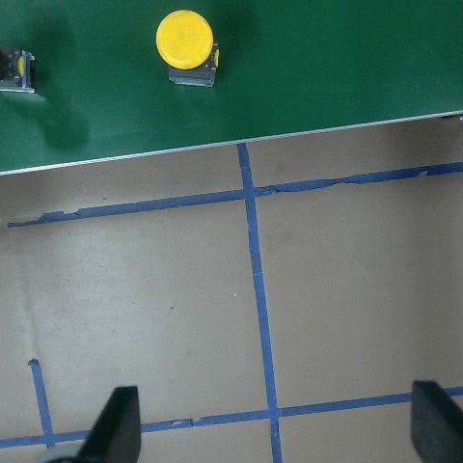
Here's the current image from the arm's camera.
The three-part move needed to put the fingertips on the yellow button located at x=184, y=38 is 5.1cm to the left, 17.6cm up and 17.8cm forward.
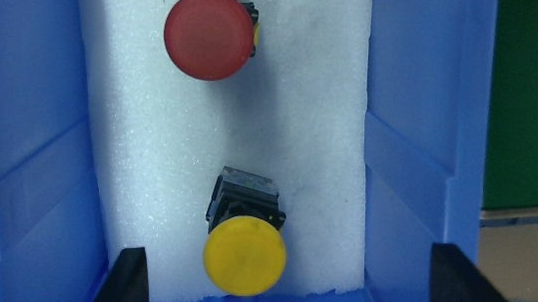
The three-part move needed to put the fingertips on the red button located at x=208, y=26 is 3.0cm to the left, 8.1cm up and 4.1cm forward.
